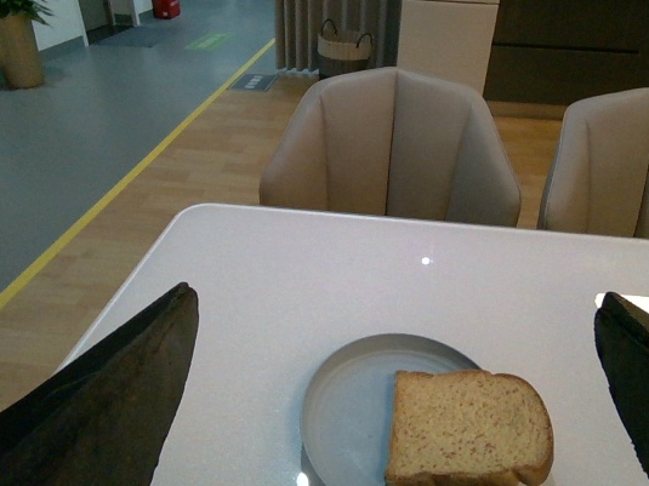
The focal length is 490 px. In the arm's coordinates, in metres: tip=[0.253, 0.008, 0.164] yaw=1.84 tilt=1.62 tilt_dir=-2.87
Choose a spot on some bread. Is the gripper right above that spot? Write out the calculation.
Bread: pixel (465, 426)
Where the gripper would land: below the image
Error right in the image ≈ 0.103 m
Error up in the image ≈ 0.209 m
Image right, in the arm's axes = (cos(yaw), sin(yaw)) = (cos(1.84), sin(1.84)) = (-0.266, 0.964)
Image up, in the arm's axes = (-sin(yaw), cos(yaw)) = (-0.964, -0.266)
Move = error right × image right + error up × image up = 0.103 × (-0.266, 0.964) + 0.209 × (-0.964, -0.266) = (-0.229, 0.044) m
New position = tip + move = (0.253, 0.008) + (-0.229, 0.044) = (0.024, 0.052) m
Distance to move = √((-0.229)² + 0.044²) = 0.233 m
Lined up (within 0.02 m)? 0.233 ≥ 0.02, so no
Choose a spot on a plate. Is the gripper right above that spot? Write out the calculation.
Plate: pixel (348, 395)
Where the gripper would land: below the image
Error right in the image ≈ 0.001 m
Error up in the image ≈ 0.266 m
Image right, in the arm's axes = (cos(yaw), sin(yaw)) = (cos(1.84), sin(1.84)) = (-0.266, 0.964)
Image up, in the arm's axes = (-sin(yaw), cos(yaw)) = (-0.964, -0.266)
Move = error right × image right + error up × image up = 0.001 × (-0.266, 0.964) + 0.266 × (-0.964, -0.266) = (-0.257, -0.070) m
New position = tip + move = (0.253, 0.008) + (-0.257, -0.070) = (-0.004, -0.062) m
Distance to move = √((-0.257)² + (-0.070)²) = 0.266 m
Lined up (within 0.02 m)? 0.266 ≥ 0.02, so no
